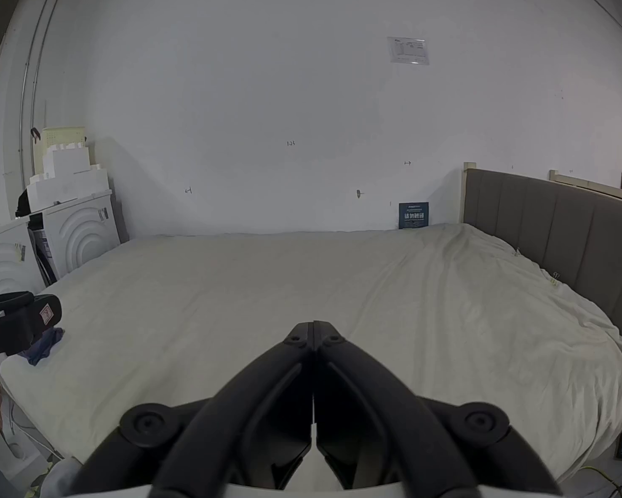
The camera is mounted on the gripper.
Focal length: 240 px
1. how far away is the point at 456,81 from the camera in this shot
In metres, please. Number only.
0.935
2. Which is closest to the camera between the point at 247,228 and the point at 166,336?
point at 166,336
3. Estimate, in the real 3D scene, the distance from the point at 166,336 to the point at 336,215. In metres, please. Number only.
0.997
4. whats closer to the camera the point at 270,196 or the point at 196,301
point at 196,301
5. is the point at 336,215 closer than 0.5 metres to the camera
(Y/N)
N
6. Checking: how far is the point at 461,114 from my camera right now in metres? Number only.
1.003
